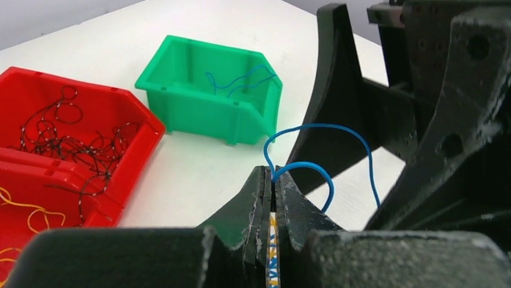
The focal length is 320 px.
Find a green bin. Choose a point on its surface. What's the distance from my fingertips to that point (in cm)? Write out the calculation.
Where the fingertips would meet: at (273, 175), depth ≈ 14.9 cm
Green bin: at (211, 84), depth ≈ 49.7 cm
Forward = object depth - fingertip depth = 49.7 - 14.9 = 34.8 cm
Right of the fingertips ≈ -10.1 cm
Down from the fingertips ≈ -9.9 cm
Distance = sqrt(forward^2 + right^2 + down^2) = sqrt(34.8^2 + (-10.1)^2 + (-9.9)^2) = 37.6 cm
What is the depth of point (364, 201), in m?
0.416
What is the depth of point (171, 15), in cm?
64.2
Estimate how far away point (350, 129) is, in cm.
19.7
